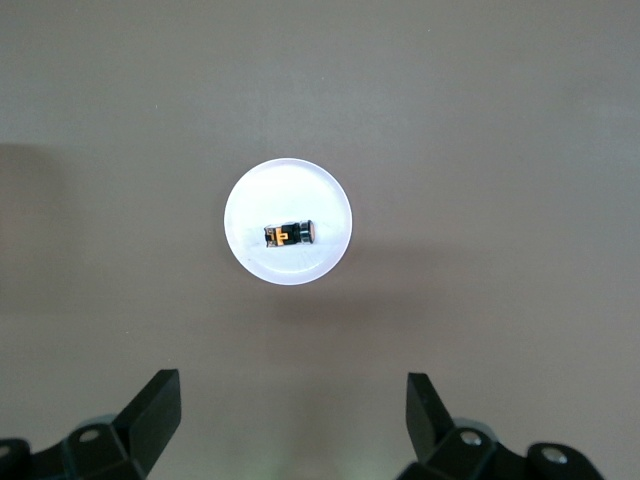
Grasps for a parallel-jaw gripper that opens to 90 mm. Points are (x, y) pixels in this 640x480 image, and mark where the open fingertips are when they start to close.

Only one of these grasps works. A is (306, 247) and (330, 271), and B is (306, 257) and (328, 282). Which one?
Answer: B

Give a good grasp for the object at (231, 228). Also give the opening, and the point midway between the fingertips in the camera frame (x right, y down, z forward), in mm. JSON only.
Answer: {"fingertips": [[324, 247], [344, 262]], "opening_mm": 37, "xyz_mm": [18, 20, 584]}

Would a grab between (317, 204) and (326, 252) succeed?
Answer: No

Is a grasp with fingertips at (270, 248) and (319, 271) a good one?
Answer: No

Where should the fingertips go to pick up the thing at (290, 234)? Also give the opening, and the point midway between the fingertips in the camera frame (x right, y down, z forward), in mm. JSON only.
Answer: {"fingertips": [[288, 215], [292, 249]], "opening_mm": 50, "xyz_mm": [-48, -14, 573]}

